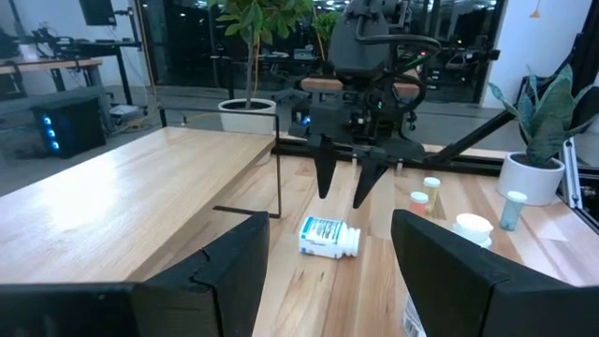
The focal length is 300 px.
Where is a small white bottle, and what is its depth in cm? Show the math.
Pixel: (329, 239)
Opposite edges: (299, 234), (359, 242)
Apparent size = √((359 - 299)² + (242 - 234)²) = 61 px
Actual size ≈ 8.6 cm
Depth = focal length × actual size / apparent size = 300 × 8.6 / 61 = 42.3 cm
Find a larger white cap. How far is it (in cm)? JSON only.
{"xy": [431, 182], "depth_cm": 52.4}
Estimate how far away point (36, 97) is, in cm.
300.6
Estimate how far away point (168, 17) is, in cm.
439.5
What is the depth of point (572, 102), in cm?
47.9
